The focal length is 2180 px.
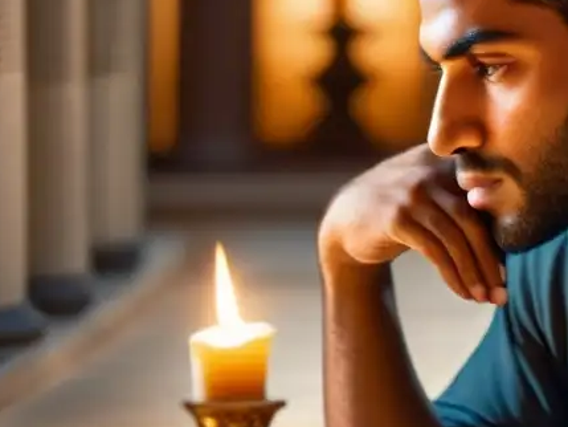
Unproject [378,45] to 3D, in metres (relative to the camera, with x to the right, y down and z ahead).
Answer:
(0.81, -1.45, 18.88)

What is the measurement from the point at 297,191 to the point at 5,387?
8406 millimetres

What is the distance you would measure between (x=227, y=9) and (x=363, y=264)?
12.8m

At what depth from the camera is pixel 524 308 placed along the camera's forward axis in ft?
11.7

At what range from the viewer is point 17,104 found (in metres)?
7.66

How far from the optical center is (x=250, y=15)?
644 inches

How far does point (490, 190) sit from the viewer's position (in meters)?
3.03

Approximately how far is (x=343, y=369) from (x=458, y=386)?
0.94 feet

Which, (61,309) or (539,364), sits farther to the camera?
(61,309)

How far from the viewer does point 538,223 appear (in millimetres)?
3030

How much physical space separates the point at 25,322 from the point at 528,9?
15.9 ft

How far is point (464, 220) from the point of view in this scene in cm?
317

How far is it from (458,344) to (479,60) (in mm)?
5379

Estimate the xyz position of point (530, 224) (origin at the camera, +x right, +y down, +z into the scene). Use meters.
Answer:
(0.34, 0.02, 3.03)

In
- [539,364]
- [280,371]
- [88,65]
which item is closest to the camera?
[539,364]

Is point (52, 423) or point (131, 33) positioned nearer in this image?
point (52, 423)

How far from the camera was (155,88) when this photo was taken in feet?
61.0

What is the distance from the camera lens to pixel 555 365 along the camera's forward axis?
356cm

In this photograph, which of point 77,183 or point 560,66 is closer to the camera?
point 560,66

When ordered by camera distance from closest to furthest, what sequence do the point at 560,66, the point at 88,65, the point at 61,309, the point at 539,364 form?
the point at 560,66, the point at 539,364, the point at 61,309, the point at 88,65

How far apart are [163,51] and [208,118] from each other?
8.75 ft

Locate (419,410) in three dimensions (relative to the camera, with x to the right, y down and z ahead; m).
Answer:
(0.21, 0.31, 3.46)

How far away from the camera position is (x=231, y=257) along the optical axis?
12.0 metres
